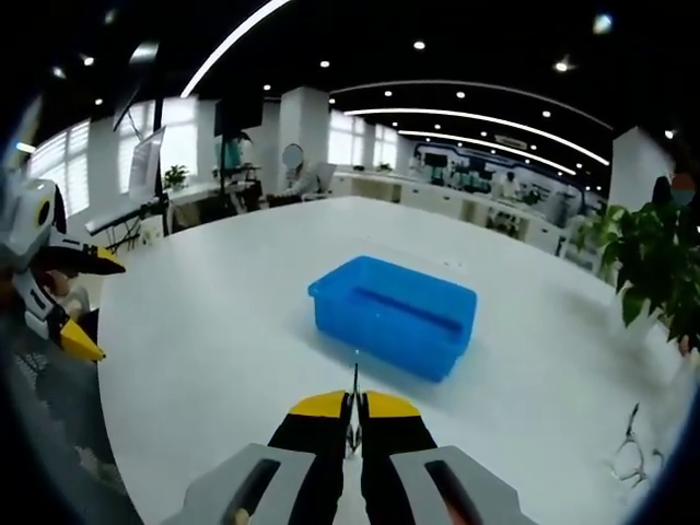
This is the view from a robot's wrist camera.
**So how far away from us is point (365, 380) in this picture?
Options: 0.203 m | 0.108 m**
0.203 m

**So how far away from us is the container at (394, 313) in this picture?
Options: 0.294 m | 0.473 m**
0.294 m

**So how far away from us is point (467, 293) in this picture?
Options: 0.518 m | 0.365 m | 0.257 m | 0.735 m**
0.257 m

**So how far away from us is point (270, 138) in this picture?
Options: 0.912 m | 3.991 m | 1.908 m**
3.991 m

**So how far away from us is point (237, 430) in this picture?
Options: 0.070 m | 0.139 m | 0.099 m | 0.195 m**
0.139 m

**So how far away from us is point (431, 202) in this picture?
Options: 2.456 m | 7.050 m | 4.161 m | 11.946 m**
2.456 m

